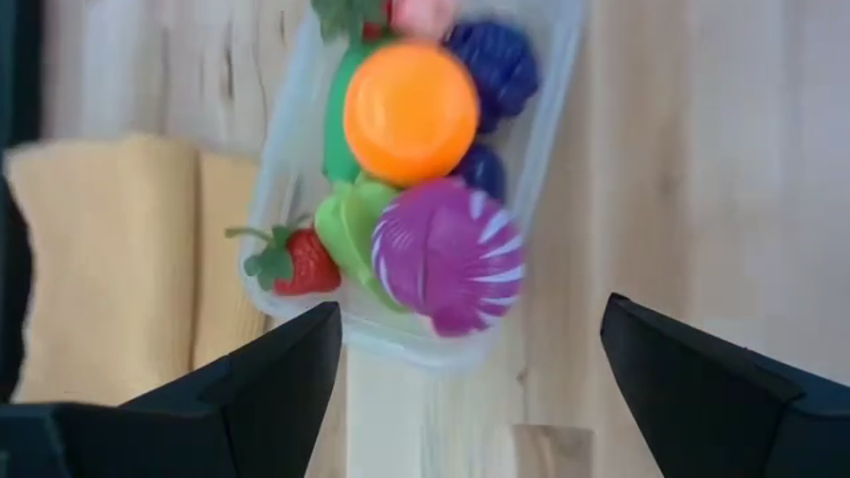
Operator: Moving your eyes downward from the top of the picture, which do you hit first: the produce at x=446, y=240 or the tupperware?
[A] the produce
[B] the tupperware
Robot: A
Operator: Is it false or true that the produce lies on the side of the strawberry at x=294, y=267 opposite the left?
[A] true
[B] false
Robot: A
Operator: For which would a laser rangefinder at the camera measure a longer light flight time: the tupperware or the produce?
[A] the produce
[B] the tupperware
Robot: B
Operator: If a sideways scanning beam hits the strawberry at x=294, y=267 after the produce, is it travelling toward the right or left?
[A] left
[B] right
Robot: A
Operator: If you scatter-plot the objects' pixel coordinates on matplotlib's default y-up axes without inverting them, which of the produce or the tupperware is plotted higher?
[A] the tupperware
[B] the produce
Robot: A
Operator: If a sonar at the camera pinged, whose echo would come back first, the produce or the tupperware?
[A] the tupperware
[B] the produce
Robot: B
